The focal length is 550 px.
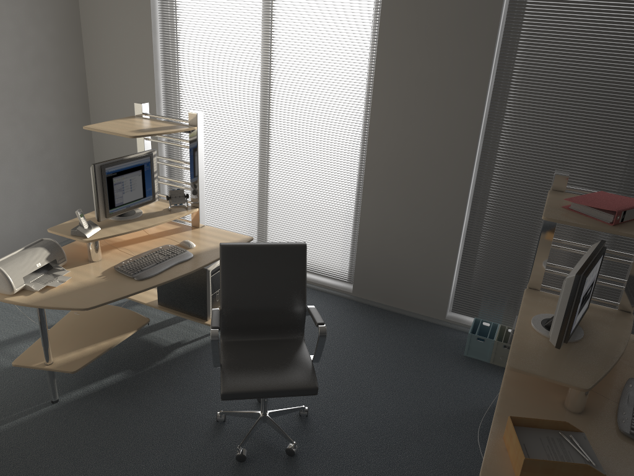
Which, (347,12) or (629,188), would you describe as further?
(347,12)

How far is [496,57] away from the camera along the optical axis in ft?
12.1

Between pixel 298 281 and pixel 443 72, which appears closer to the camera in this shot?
pixel 298 281

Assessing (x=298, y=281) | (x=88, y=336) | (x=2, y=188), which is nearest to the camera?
(x=298, y=281)

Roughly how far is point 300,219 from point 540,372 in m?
2.68

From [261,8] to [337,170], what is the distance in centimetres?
136

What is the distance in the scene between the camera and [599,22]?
3.33m

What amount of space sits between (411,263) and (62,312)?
272cm

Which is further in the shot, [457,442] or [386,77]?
[386,77]

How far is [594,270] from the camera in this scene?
8.40 ft

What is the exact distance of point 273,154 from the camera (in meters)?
4.60

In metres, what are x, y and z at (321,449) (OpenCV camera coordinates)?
(0.02, 1.19, 3.09)

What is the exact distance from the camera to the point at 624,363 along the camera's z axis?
2766 mm

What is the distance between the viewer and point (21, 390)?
11.1ft

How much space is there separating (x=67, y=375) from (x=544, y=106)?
3560 mm

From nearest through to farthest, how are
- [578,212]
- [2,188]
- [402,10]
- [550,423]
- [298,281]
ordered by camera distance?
1. [550,423]
2. [578,212]
3. [298,281]
4. [402,10]
5. [2,188]

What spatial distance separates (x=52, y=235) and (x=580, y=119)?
4.54m

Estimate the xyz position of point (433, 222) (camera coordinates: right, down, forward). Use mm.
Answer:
(876, -114, 4141)

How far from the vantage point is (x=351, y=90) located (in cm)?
412

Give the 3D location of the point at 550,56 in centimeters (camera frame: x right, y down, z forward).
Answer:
(149, -115, 350)

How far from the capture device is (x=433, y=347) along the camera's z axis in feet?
13.4

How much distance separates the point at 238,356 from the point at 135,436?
30.4 inches

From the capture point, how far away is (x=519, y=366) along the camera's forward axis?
2.42 meters
